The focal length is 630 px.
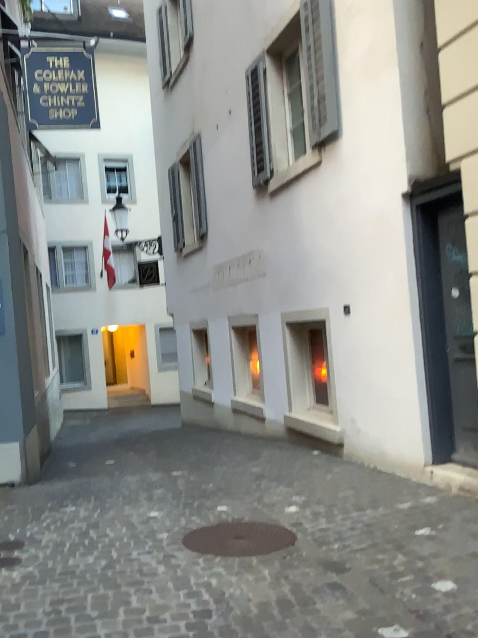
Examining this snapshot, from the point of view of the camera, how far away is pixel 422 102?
4.44 metres

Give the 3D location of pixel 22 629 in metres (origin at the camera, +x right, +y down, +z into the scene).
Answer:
(-0.91, 1.30, 2.62)

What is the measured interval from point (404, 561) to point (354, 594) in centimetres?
45

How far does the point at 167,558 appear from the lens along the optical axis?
11.3 ft

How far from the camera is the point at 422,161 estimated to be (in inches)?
179

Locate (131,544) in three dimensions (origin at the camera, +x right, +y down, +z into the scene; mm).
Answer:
(-634, 1331, 3704)

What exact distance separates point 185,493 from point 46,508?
1.06 meters

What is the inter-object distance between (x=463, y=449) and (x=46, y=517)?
119 inches

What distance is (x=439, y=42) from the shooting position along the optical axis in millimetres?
4204

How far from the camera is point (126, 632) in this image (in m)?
2.58

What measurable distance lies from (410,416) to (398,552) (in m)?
1.65

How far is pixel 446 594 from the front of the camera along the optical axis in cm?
284

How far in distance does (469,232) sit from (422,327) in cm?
96

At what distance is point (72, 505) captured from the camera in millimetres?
4655

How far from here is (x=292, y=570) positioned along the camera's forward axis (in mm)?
3226

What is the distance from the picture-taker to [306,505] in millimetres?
4446

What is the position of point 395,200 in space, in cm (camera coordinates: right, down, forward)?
(121, -92, 485)
